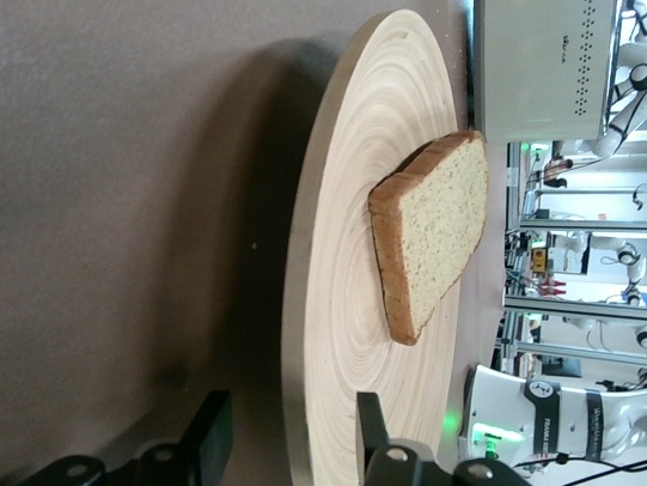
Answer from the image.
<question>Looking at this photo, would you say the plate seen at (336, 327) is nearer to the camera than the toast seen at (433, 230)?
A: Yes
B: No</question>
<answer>A</answer>
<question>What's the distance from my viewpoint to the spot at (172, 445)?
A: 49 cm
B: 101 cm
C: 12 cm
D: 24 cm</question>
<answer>C</answer>
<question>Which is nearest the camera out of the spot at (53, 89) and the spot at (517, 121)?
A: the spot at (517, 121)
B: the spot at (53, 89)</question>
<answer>B</answer>
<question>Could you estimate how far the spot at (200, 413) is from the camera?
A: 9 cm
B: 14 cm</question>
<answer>B</answer>
